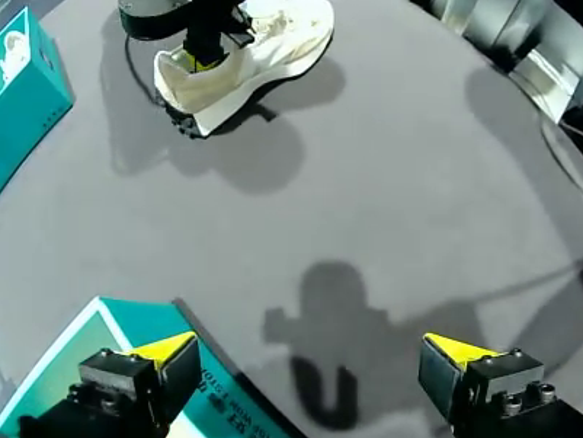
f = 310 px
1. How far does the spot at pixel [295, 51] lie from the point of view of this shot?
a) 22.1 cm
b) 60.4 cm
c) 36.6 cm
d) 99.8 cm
c)
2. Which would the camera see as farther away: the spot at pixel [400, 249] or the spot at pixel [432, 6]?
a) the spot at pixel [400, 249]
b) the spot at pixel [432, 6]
b)
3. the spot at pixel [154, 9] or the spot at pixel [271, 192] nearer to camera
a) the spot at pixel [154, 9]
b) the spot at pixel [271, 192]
a)
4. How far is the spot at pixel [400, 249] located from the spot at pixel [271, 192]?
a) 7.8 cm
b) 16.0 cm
b)
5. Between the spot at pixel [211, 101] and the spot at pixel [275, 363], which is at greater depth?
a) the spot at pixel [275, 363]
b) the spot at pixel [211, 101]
b)
